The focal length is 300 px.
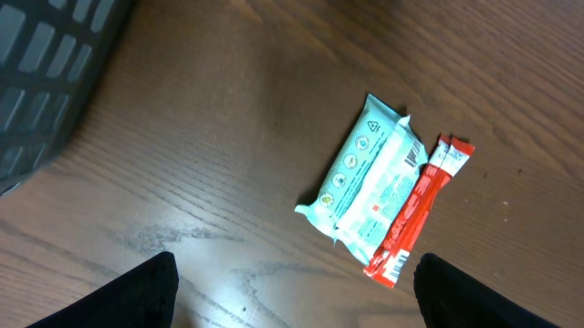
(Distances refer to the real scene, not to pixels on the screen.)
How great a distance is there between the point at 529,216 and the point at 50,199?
45.4 cm

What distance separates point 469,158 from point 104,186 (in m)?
0.34

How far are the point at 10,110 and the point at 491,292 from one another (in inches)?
8.55

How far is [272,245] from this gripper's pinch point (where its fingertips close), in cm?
18.5

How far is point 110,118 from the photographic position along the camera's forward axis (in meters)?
0.25

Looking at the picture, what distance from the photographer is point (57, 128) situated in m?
0.20

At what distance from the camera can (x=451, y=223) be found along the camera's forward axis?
0.965 ft

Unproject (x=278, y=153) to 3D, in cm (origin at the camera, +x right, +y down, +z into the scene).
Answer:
(-1.4, -1.0, 26.6)

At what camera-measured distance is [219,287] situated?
0.27m

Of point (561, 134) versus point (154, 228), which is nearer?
point (154, 228)

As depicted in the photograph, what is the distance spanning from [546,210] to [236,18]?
361 millimetres

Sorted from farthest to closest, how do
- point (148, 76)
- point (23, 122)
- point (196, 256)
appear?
point (196, 256) → point (148, 76) → point (23, 122)

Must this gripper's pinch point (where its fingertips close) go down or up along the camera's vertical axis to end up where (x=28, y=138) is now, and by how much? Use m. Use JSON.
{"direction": "up", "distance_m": 0.050}

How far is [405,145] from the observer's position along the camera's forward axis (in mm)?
255

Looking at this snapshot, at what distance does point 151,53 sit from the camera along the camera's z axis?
0.24m

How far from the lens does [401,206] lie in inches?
10.33

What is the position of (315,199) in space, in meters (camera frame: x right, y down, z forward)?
(0.018, 0.030, 0.252)

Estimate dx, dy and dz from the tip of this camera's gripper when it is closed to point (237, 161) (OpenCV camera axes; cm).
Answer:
(-4.9, -3.6, 16.7)

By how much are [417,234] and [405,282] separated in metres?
0.06

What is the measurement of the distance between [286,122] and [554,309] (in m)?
0.35

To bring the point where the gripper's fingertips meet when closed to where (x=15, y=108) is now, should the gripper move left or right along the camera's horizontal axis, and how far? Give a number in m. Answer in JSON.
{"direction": "left", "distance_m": 0.145}

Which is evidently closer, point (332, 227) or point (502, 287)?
point (332, 227)

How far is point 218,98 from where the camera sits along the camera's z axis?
0.26 m

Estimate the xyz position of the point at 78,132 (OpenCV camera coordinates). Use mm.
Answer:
(-180, -27, 244)

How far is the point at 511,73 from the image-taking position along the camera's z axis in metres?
0.29

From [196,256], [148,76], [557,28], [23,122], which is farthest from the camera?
[557,28]

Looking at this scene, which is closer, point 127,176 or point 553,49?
point 127,176
